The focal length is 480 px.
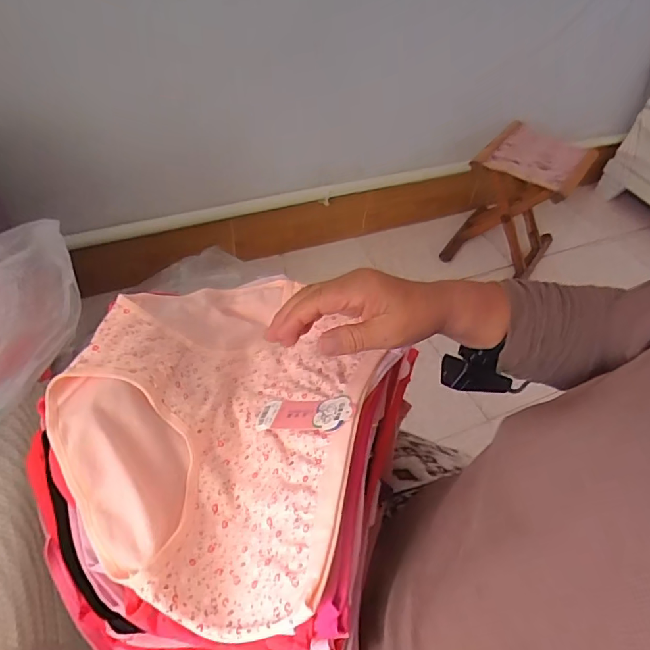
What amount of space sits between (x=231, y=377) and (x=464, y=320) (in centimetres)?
21.8

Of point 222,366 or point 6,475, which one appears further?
point 6,475

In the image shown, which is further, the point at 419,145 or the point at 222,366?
the point at 419,145

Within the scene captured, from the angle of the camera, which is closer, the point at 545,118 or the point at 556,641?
the point at 556,641

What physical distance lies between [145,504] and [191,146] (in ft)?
2.218

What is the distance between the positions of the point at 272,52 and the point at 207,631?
0.529 meters

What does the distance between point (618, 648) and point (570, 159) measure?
1.330 m

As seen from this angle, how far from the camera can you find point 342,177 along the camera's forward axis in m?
1.256

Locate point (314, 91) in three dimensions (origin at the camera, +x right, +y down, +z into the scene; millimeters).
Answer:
(-15, -334, 690)

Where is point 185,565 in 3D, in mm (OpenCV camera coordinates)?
(-96, 165, 331)

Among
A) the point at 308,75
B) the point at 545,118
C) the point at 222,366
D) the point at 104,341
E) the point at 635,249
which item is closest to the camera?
the point at 104,341

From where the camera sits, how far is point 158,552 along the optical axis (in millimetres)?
322

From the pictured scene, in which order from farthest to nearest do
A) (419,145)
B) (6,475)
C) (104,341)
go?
1. (419,145)
2. (6,475)
3. (104,341)

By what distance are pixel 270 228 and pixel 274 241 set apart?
0.051 m

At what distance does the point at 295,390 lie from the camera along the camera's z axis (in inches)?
17.07

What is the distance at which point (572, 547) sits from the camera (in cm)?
22.2

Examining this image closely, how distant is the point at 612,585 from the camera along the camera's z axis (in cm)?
19.0

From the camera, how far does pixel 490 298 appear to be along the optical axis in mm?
403

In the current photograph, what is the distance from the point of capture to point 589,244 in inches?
61.94

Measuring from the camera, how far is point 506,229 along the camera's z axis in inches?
55.14

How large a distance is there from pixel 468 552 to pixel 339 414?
0.133 meters

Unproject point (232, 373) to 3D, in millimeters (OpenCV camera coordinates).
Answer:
(-87, 46, 456)

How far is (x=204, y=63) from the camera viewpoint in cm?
51.8
